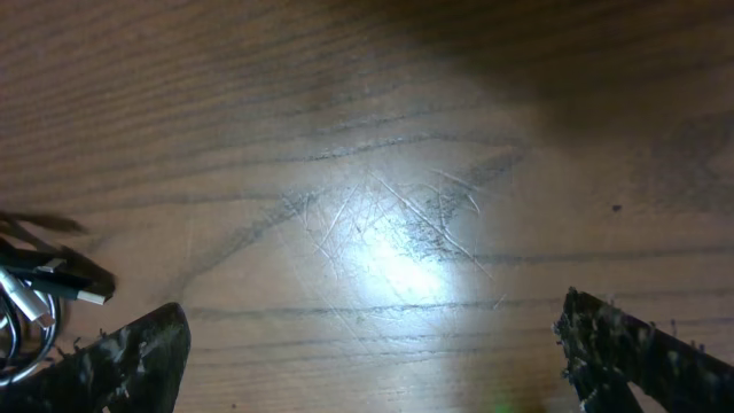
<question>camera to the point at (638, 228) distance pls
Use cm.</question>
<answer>14.3 cm</answer>
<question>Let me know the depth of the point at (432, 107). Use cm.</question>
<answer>13.6 cm</answer>
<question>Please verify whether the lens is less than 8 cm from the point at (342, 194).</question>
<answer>no</answer>
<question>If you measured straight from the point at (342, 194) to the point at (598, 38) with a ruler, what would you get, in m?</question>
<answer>0.105 m</answer>
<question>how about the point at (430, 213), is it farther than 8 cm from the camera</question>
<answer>yes</answer>
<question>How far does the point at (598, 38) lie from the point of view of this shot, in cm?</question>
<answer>12.0 cm</answer>
